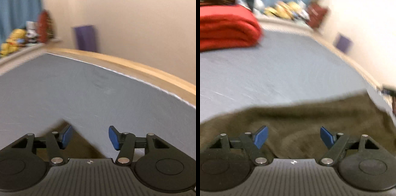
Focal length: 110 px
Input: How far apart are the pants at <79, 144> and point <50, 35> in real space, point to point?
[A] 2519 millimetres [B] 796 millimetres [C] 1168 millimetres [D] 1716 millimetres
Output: [C] 1168 millimetres
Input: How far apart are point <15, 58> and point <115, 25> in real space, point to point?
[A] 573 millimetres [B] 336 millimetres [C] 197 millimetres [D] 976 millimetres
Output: [D] 976 millimetres
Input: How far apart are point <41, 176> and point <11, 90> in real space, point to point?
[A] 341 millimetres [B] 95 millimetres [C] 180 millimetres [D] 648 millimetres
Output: [D] 648 millimetres
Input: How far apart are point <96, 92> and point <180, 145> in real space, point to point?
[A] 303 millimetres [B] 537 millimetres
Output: [A] 303 millimetres
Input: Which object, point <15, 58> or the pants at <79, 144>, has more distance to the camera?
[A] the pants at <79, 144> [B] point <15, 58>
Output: [B] point <15, 58>
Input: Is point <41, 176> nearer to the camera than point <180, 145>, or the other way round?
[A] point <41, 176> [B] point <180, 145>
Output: [A] point <41, 176>
